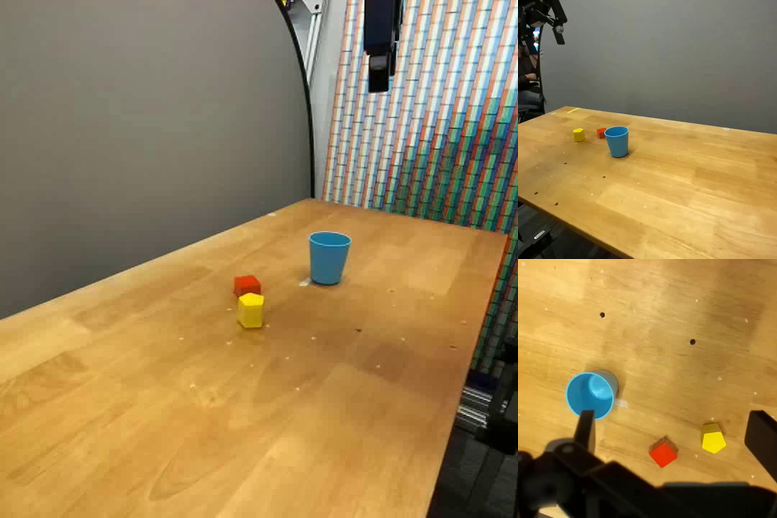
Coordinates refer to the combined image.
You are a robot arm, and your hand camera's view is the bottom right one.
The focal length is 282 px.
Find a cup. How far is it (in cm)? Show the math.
Pixel: (587, 393)
Opposite edges: (566, 388), (615, 398)
Size in the image = sqrt((615 - 566)**2 + (398 - 388)**2) = 50 px
Real size ~ 8.6 cm
Depth = focal length * real size / size in the image = 282 * 8.6 / 50 = 48.5 cm
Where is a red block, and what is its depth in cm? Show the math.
Pixel: (663, 454)
Opposite edges: (653, 459), (674, 443)
Size in the image = sqrt((674 - 653)**2 + (459 - 443)**2) = 26 px
Real size ~ 4.8 cm
Depth = focal length * real size / size in the image = 282 * 4.8 / 26 = 52.1 cm
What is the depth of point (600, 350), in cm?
49.9
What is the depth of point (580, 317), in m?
0.492
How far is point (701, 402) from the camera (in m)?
0.485
